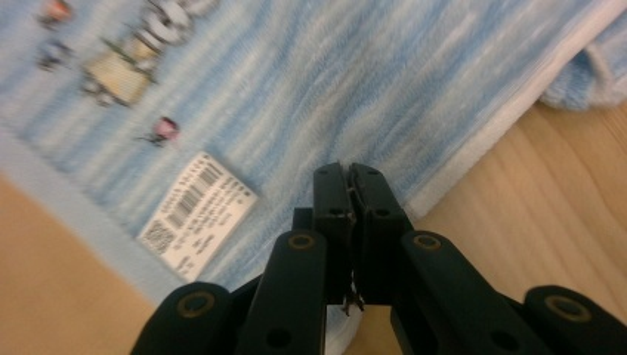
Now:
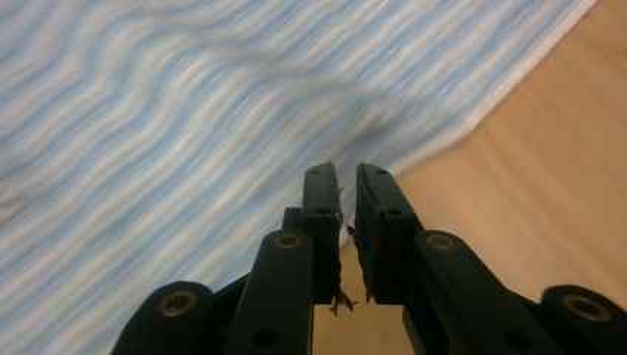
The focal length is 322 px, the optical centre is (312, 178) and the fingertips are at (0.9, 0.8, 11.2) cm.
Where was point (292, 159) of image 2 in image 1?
[298, 163]
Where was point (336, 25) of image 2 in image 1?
out of view
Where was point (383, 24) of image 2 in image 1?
out of view
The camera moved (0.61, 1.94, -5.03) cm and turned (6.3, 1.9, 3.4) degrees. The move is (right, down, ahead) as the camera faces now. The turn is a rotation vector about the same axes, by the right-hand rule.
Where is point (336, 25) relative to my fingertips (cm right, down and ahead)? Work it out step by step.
Match in image 1: out of view, so can't triangulate
Estimated depth ≈ 18.3 cm
Right of the camera = (x - centre x) × depth / focal length = (336 - 312) × 18.3 / 322 = 1.4 cm
Down from the camera = (y - centre y) × depth / focal length = (25 - 178) × 18.3 / 322 = -8.7 cm
Offset = (right, down, depth) - fingertips = (1.4, -8.7, 18.3) - (0.9, 0.8, 11.2) = (0.5, -9.5, 7.1) cm
Would closing now pinch that exact spot? no
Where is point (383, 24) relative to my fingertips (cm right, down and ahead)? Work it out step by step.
Match in image 1: out of view, so can't triangulate
Estimated depth ≈ 18.7 cm
Right of the camera = (x - centre x) × depth / focal length = (383 - 312) × 18.7 / 322 = 4.1 cm
Down from the camera = (y - centre y) × depth / focal length = (24 - 178) × 18.7 / 322 = -8.9 cm
Offset = (right, down, depth) - fingertips = (4.1, -8.9, 18.7) - (0.9, 0.8, 11.2) = (3.2, -9.7, 7.5) cm
Would closing now pinch that exact spot? no
